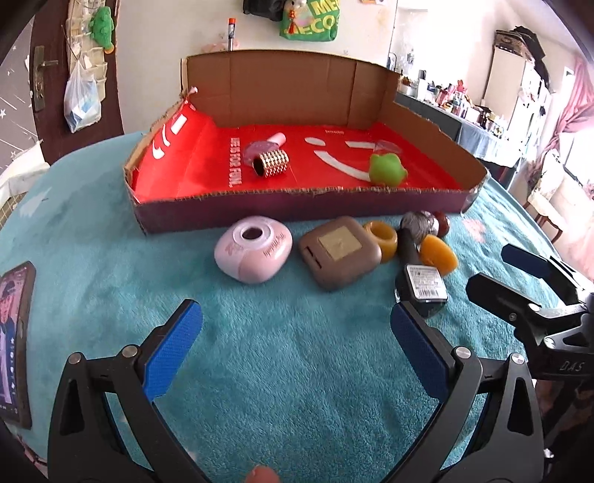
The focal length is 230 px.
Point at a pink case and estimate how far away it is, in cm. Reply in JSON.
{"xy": [253, 250], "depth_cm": 13.7}
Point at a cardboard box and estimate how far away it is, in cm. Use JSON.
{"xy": [297, 214], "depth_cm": 18.3}
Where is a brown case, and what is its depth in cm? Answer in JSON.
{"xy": [340, 247], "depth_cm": 15.1}
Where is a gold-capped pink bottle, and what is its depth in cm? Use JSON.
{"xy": [268, 156], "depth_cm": 21.9}
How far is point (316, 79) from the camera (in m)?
0.320
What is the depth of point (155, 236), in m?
0.165
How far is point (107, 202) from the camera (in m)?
0.191
